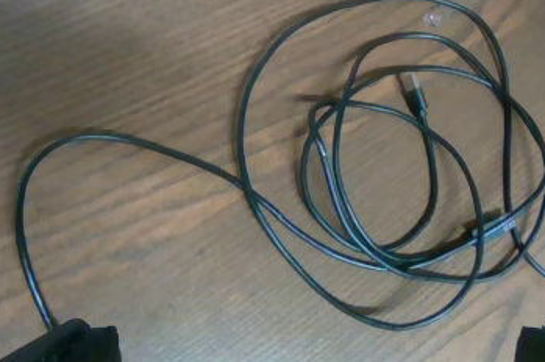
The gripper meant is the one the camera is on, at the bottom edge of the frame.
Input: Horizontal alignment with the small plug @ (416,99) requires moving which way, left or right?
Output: right
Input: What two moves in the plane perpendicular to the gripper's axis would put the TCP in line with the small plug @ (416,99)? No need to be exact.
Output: 0.08m right, 0.05m down
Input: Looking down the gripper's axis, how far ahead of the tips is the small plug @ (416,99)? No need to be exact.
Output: 0.31m
